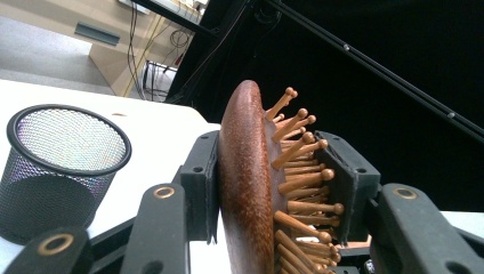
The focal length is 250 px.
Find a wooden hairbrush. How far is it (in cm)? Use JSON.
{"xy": [256, 159], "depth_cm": 7.8}
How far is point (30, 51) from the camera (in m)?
1.460
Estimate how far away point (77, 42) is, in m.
1.881
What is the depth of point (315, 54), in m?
1.276
